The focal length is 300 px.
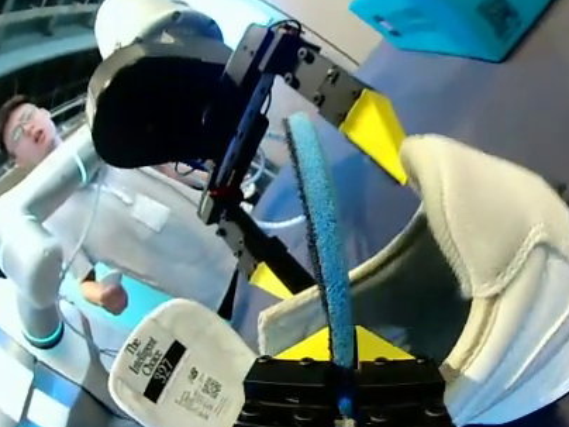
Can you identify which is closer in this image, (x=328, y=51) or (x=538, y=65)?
(x=538, y=65)

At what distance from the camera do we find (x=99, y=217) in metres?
0.773

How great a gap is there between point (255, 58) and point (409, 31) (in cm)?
35.9

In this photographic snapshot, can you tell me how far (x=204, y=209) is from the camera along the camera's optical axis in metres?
0.196

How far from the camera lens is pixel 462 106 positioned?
0.249 metres

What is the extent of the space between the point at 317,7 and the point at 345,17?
7.52 inches

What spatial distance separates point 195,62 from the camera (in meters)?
0.136

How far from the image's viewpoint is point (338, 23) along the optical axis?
5.199 ft

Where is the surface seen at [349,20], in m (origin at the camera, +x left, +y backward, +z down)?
(-0.352, -1.566, -1.231)

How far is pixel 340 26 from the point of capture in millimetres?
1596

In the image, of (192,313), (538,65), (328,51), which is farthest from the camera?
(328,51)

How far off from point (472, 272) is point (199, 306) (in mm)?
123

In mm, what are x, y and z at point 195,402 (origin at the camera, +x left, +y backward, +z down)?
(51, -125, 94)

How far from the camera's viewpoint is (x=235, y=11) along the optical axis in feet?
5.124

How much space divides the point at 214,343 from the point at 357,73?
0.750m

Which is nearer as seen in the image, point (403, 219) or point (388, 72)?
point (403, 219)

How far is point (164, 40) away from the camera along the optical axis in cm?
15.1

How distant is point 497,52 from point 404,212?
197 millimetres

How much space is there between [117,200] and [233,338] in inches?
32.82

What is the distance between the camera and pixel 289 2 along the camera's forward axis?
1.540 meters

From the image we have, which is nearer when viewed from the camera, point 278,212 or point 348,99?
point 348,99

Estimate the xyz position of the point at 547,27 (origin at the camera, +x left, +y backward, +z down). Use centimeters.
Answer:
(-24.6, -16.2, -19.4)

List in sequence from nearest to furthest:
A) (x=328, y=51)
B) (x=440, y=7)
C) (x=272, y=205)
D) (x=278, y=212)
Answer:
(x=440, y=7) < (x=278, y=212) < (x=272, y=205) < (x=328, y=51)
